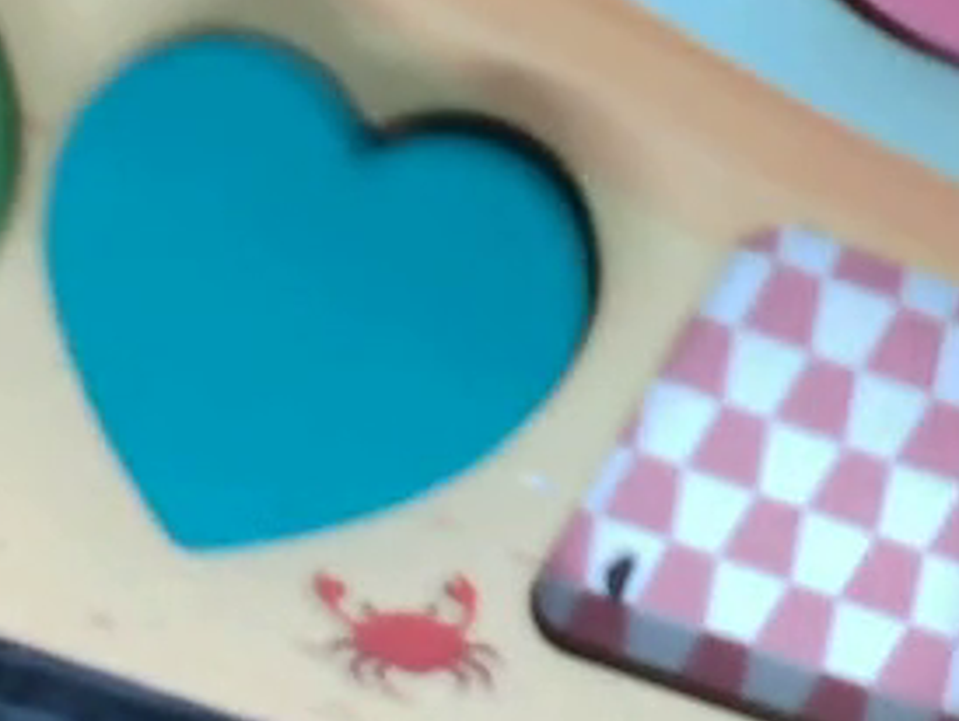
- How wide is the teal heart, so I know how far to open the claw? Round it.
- 3 cm
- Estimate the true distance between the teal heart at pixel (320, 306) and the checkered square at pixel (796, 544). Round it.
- 4 cm
